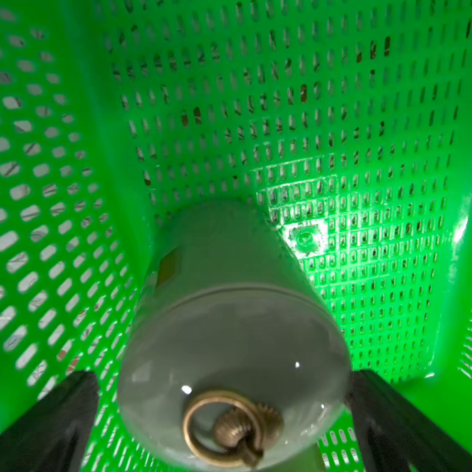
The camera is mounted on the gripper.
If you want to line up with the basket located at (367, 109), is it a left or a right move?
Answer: right
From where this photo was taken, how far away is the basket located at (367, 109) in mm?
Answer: 139
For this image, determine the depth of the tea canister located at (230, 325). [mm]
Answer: 77
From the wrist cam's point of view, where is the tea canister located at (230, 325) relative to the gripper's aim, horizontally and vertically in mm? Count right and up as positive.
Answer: [+0, +31]
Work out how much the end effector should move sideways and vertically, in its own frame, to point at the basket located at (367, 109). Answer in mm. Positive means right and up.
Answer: [+68, +74]
